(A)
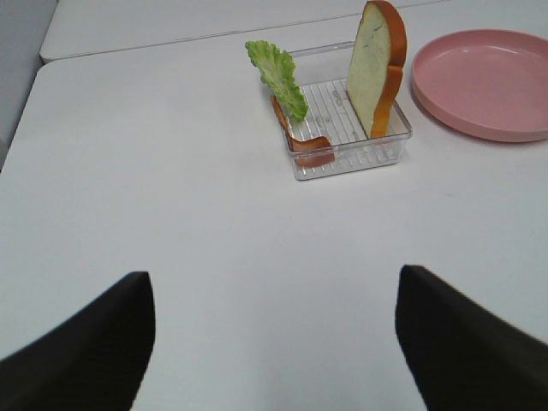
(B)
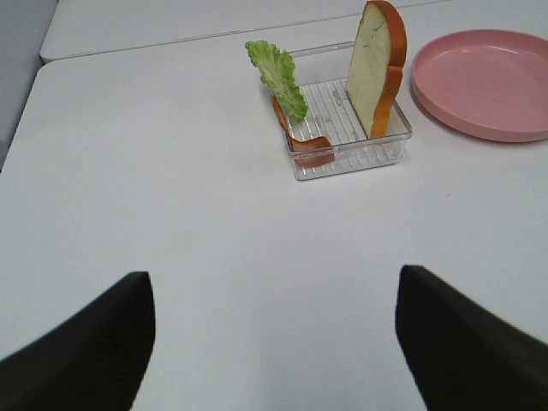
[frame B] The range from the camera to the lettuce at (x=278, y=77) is 21.0 in.
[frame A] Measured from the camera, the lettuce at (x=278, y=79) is 20.9 in away.
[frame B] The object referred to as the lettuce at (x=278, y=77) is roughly 4.4 in long.
